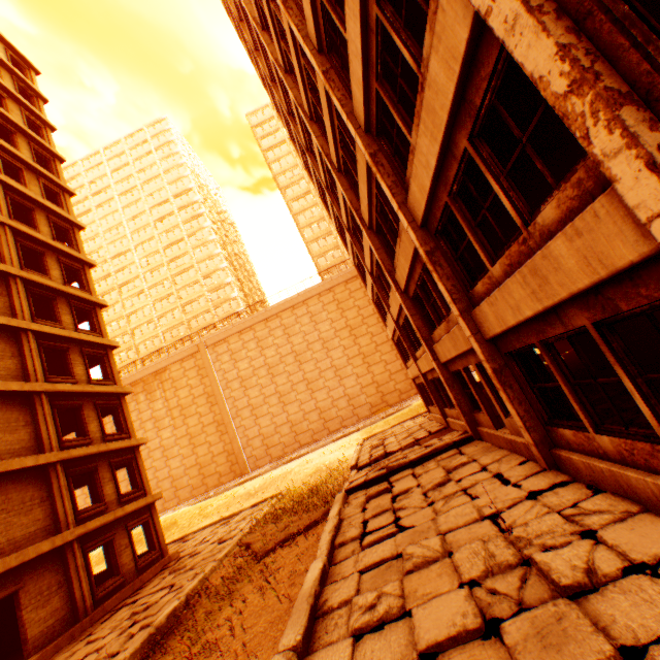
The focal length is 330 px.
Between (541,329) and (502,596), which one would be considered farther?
(541,329)

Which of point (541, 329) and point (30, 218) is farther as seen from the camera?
point (30, 218)

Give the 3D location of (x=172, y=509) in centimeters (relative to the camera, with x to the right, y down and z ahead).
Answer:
(-1757, 2011, 3688)

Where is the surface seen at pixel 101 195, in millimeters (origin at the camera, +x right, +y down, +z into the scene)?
(-45035, -26533, 65062)

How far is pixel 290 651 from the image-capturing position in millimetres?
4379

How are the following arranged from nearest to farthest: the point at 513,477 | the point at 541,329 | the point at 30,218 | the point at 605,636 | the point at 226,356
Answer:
the point at 605,636, the point at 541,329, the point at 513,477, the point at 30,218, the point at 226,356

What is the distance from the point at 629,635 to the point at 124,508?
61.0 ft

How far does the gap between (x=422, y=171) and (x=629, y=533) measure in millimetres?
6216

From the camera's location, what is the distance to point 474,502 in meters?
6.51

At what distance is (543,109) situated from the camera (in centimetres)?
343

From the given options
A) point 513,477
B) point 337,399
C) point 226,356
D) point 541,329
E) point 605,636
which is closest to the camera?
point 605,636

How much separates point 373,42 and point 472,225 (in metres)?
3.88

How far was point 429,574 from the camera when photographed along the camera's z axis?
15.9ft

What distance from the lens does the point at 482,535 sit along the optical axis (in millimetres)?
5297

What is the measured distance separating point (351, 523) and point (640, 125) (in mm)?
9128

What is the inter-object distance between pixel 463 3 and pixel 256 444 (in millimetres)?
43913

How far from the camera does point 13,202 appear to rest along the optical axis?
59.3 ft

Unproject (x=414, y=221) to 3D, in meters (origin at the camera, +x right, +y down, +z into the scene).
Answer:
(2.01, -2.60, 7.88)

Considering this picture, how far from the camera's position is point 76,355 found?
17438mm

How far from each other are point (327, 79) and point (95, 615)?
19.8 metres

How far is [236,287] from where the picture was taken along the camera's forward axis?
193 feet

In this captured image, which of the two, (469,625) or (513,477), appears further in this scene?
(513,477)

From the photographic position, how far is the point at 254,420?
42688 millimetres
